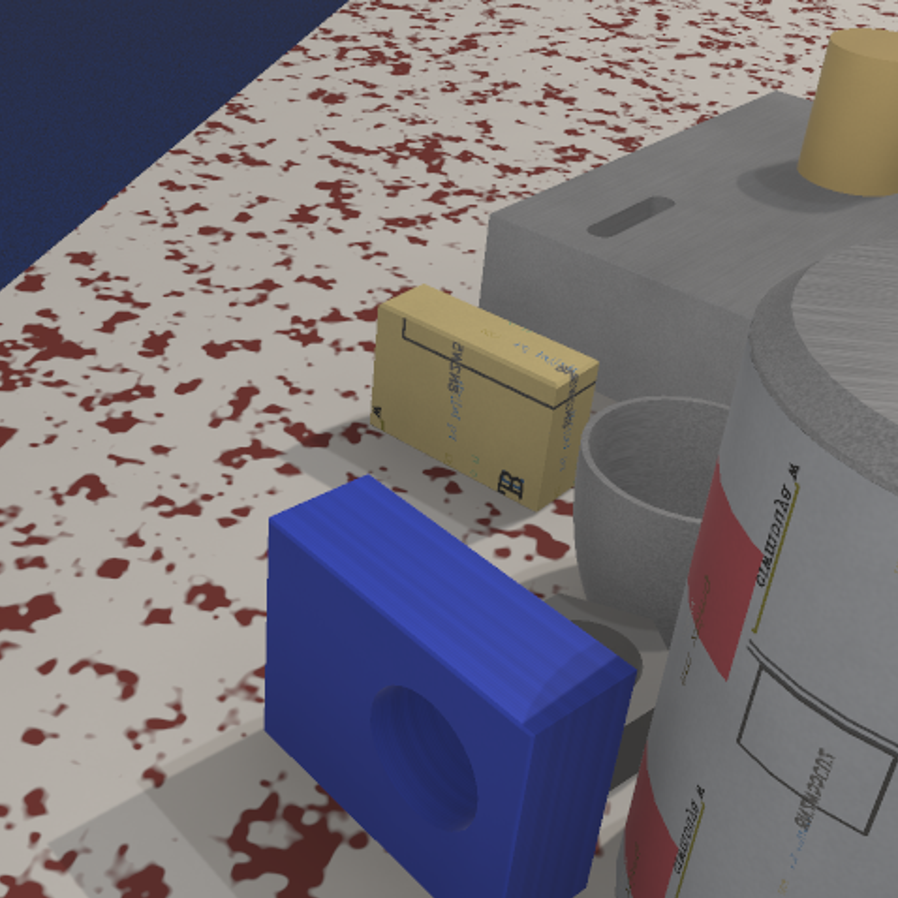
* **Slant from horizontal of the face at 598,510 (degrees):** 88°
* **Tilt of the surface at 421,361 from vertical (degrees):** 0°
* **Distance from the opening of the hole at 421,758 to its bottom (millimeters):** 14 millimetres
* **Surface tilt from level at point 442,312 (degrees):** 0°
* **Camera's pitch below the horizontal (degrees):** 33°
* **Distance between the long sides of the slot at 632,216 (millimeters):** 8 millimetres
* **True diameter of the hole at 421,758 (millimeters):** 25 millimetres
